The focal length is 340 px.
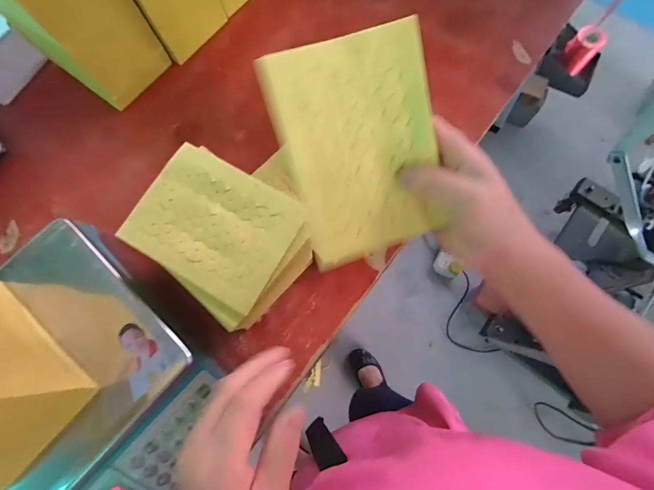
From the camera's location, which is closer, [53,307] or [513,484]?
[513,484]

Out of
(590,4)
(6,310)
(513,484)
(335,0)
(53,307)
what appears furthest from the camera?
(590,4)

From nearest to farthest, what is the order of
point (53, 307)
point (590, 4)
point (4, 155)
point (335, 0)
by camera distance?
point (53, 307), point (4, 155), point (335, 0), point (590, 4)

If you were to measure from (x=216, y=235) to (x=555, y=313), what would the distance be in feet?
1.031

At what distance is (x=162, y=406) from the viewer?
0.338 metres

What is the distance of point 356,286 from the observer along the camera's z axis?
1.496 feet

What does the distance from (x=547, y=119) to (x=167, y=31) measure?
1368 millimetres

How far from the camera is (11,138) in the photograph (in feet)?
1.711

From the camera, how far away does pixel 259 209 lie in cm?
35.5

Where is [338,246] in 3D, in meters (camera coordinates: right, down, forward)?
(0.009, 0.001, 0.278)

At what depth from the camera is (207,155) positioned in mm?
365

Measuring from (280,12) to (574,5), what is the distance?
0.469 meters

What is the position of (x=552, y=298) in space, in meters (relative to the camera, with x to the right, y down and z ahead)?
(0.182, 0.043, 0.284)

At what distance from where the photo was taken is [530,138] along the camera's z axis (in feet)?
4.456

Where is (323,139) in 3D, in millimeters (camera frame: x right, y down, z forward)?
(-3, -81, 265)

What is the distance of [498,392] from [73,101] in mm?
1393

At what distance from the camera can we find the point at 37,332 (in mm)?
335

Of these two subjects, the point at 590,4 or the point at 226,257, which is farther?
the point at 590,4

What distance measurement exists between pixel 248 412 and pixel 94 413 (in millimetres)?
207

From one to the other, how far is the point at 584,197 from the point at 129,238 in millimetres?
1375

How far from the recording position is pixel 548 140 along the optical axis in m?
1.332

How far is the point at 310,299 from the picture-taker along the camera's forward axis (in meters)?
0.449

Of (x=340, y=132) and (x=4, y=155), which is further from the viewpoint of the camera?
(x=4, y=155)
